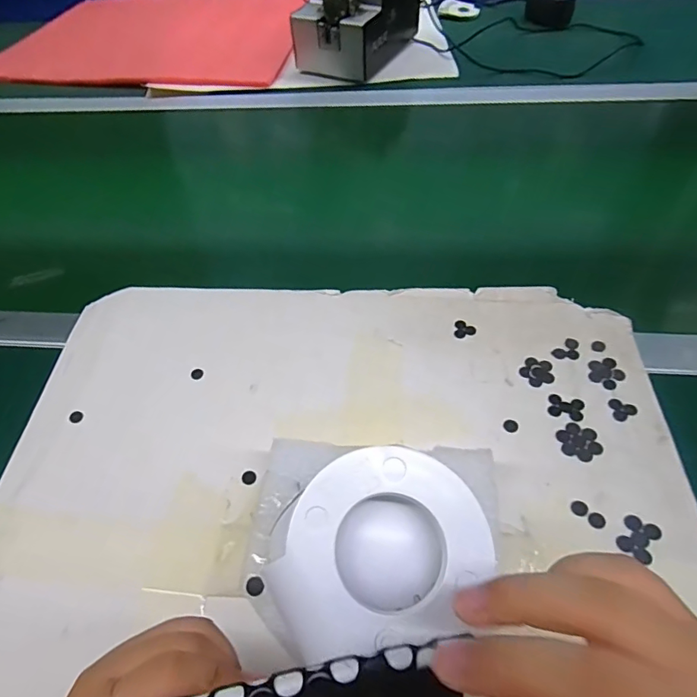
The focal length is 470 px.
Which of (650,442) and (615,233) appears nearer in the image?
(650,442)

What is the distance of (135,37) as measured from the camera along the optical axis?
0.94 metres

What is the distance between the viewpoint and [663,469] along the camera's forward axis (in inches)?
13.47

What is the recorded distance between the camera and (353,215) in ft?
4.53

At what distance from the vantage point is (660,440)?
357mm

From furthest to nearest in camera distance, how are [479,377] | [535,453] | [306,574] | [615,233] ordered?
[615,233] > [479,377] > [535,453] > [306,574]

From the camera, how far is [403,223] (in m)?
1.38

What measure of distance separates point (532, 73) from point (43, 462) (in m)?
0.78

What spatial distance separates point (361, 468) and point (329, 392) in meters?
0.19

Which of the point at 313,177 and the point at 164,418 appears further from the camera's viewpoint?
the point at 313,177

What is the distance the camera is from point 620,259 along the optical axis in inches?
44.14

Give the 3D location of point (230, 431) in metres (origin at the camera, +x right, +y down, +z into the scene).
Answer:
(-0.095, 0.066, 0.369)

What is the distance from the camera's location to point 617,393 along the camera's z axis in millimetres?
379

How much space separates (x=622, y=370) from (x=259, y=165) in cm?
110.4

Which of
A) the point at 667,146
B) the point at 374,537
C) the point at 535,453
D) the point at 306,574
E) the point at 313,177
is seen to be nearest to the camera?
the point at 306,574

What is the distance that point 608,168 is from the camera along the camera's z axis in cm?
108.6

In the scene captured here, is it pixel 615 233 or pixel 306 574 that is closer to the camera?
pixel 306 574

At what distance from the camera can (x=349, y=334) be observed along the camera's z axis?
0.42m

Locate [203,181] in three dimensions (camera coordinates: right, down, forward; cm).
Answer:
(-38.5, -43.7, 122.5)

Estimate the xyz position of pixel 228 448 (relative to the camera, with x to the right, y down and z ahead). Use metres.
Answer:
(-0.093, 0.077, 0.359)

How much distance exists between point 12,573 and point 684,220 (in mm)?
993

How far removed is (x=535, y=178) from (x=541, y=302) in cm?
89.9

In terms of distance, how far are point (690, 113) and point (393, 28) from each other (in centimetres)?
61.8
